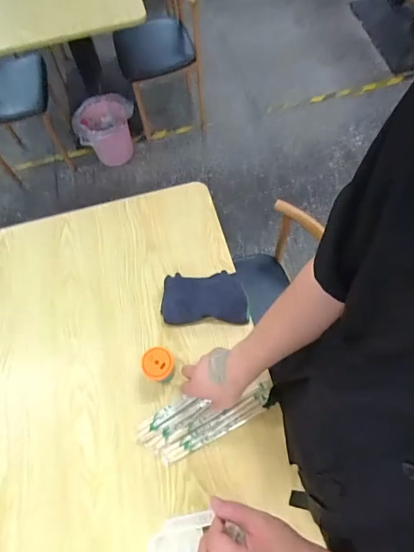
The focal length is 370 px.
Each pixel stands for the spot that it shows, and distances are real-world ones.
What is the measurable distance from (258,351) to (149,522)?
14.10 inches

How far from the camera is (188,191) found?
925 millimetres

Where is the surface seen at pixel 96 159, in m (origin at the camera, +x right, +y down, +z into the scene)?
(-0.519, -0.546, 1.709)

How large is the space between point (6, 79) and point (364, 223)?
1740 mm

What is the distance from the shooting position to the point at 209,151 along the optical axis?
5.795 ft

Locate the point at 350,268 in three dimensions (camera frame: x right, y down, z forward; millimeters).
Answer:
(134, -8, 344)

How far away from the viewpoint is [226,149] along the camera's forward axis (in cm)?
176.7

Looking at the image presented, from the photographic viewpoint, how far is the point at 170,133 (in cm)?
180.8

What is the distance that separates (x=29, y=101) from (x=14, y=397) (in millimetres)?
1401

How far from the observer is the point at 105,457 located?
0.66 m

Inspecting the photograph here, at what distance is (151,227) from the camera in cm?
89.2

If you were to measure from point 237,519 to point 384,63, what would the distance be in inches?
89.63

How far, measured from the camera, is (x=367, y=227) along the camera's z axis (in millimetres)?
311

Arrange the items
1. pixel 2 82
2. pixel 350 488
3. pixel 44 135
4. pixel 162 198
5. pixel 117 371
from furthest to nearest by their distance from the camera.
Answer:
pixel 44 135
pixel 2 82
pixel 162 198
pixel 117 371
pixel 350 488

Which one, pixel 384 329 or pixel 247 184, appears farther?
pixel 247 184

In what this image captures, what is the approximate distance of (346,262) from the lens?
35.6 cm

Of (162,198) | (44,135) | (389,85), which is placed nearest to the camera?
(162,198)

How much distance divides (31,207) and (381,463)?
1.76 m

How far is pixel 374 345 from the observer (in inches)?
11.94

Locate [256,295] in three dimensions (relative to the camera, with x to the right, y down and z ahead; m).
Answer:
(0.147, 0.058, 1.100)

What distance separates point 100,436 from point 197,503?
207 mm

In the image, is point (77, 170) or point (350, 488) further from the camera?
point (77, 170)

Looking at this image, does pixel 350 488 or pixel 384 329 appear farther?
pixel 350 488
